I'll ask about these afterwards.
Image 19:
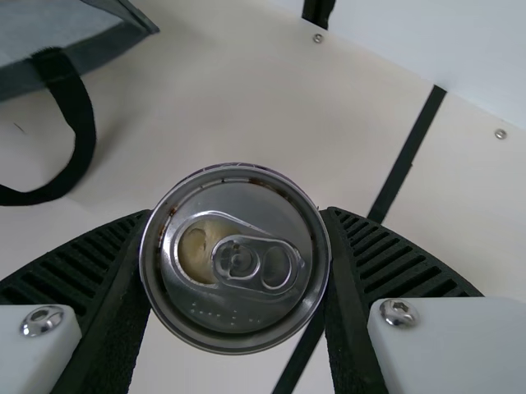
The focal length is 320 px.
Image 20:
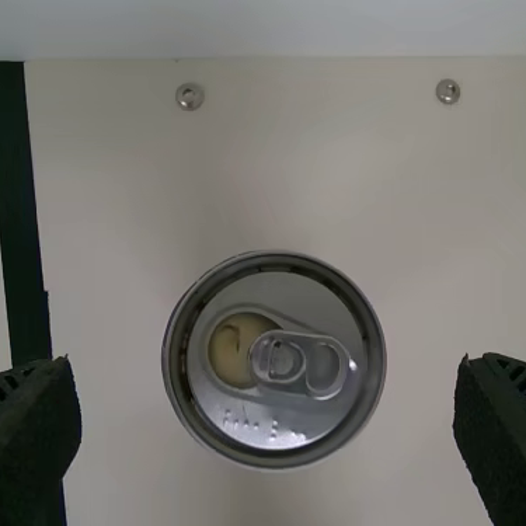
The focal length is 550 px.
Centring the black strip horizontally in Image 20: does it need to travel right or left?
right
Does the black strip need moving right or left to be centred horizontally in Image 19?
left
